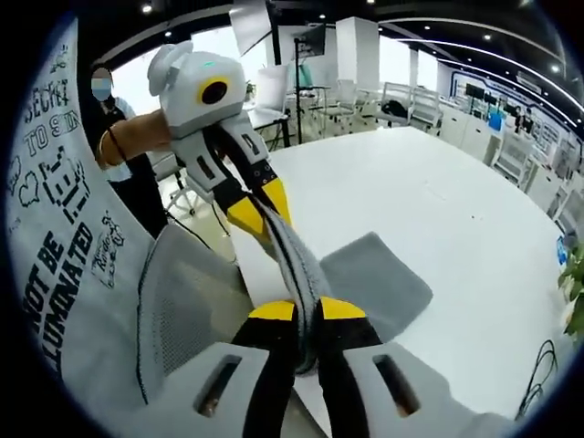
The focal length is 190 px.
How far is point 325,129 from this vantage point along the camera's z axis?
10.824ft

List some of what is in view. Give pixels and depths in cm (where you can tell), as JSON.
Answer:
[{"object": "towel", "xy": [374, 278], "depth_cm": 30.6}, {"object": "printed white shirt", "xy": [64, 237]}]

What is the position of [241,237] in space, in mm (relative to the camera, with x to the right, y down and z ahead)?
(-136, 54, 417)

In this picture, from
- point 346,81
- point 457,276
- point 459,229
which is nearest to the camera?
point 457,276

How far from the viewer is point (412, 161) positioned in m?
0.651

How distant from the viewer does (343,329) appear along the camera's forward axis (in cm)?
7.3

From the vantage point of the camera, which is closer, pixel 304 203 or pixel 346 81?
pixel 304 203

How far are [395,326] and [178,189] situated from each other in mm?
2446

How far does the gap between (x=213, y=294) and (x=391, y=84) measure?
3.396 metres

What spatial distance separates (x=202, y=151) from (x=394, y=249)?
0.371m

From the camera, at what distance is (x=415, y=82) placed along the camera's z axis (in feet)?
13.723

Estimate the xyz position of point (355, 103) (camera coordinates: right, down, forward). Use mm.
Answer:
(954, -1970, 2998)

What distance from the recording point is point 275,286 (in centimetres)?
32.2

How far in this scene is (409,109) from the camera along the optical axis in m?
2.123

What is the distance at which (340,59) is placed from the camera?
354.9 cm

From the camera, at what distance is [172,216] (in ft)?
5.457

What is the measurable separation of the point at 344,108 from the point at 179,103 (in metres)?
3.511

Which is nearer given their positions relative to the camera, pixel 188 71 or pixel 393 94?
pixel 188 71
